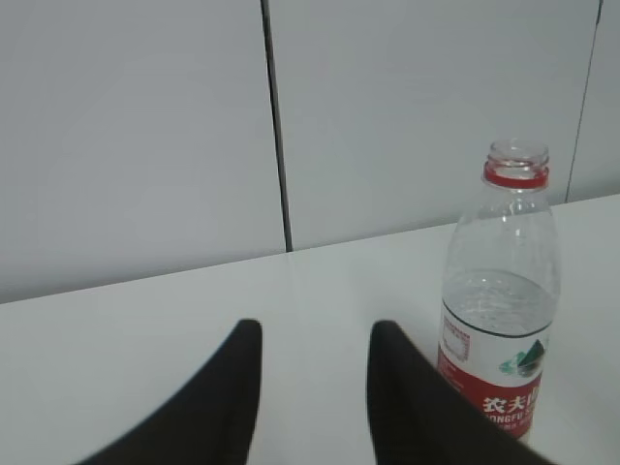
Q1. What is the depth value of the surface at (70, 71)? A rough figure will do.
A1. 452 mm.

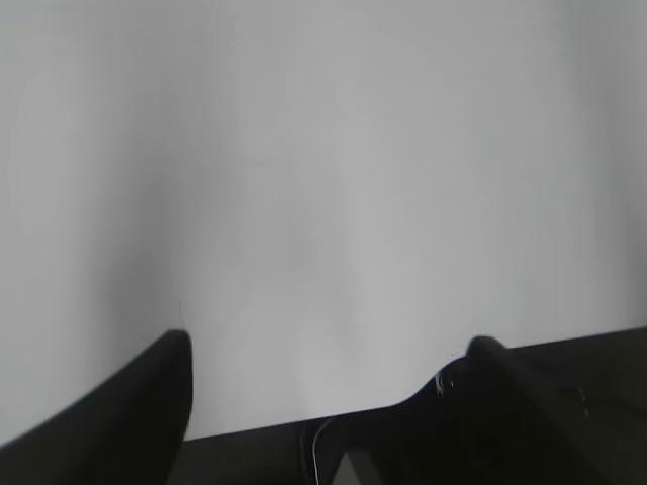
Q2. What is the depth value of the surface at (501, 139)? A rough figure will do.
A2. 365 mm.

